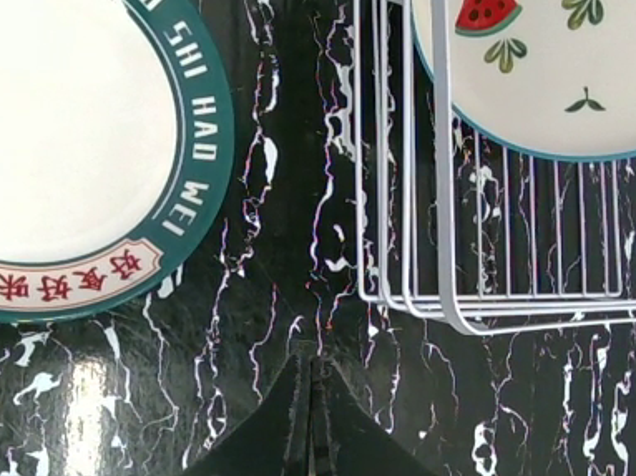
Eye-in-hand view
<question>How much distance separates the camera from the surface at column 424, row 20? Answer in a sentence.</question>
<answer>The depth of the surface at column 424, row 20 is 38.8 cm.</answer>
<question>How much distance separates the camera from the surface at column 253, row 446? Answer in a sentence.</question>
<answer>The depth of the surface at column 253, row 446 is 8.9 cm.</answer>
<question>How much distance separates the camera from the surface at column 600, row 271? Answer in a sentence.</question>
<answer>The depth of the surface at column 600, row 271 is 55.5 cm.</answer>
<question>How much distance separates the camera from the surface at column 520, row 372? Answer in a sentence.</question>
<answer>The depth of the surface at column 520, row 372 is 48.9 cm.</answer>
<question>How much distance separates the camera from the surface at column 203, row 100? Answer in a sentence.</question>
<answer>The depth of the surface at column 203, row 100 is 35.1 cm.</answer>
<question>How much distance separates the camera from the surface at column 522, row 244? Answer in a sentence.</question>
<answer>The depth of the surface at column 522, row 244 is 50.3 cm.</answer>
